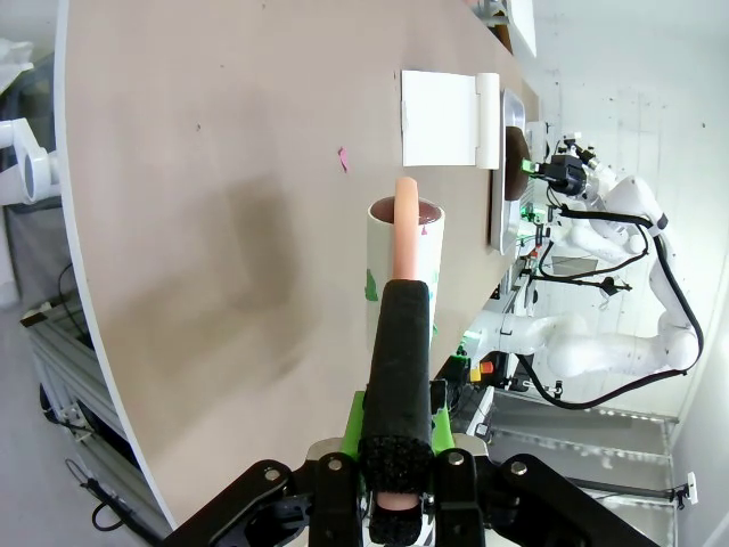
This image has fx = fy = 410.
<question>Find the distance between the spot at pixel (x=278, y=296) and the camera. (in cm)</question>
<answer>28.2 cm</answer>
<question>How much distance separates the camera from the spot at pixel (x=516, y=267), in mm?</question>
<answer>2404 mm</answer>
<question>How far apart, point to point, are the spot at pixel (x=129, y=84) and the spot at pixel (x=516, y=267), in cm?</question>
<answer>247.4 cm</answer>
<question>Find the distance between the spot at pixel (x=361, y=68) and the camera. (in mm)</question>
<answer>330 mm</answer>
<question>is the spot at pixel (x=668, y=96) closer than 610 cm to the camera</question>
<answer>yes</answer>
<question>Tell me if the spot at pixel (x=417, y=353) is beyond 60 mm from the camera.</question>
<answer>yes</answer>
